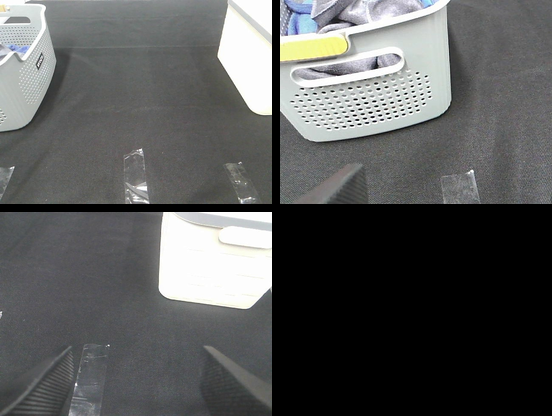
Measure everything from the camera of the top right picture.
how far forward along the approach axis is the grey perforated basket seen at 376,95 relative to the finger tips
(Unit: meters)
0.252

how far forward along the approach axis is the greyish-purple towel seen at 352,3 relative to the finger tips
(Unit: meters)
0.375

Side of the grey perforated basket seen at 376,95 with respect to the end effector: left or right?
left

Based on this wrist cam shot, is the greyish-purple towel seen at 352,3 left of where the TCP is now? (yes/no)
yes

